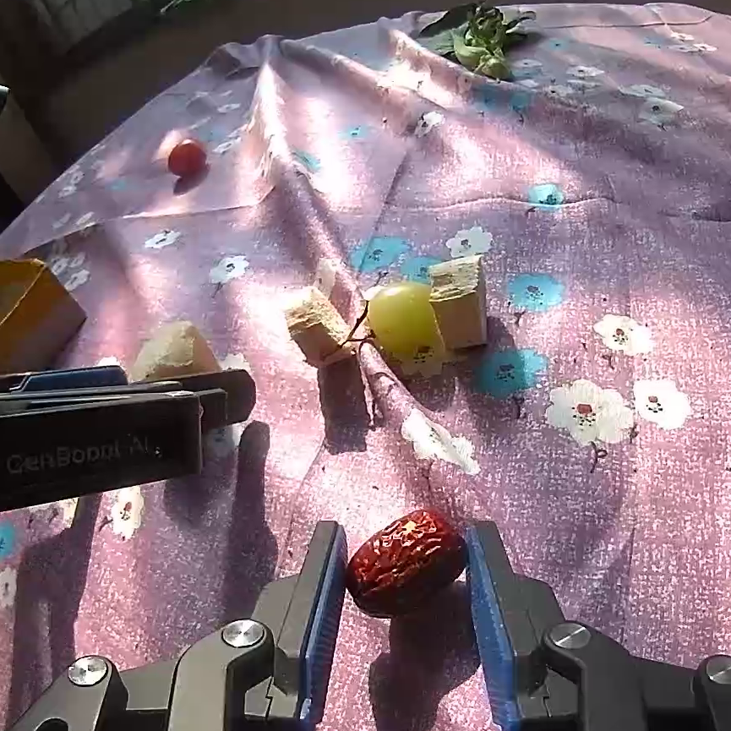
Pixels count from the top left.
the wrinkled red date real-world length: 3 centimeters.
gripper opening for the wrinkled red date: 2 centimeters.
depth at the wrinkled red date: 11 centimeters.
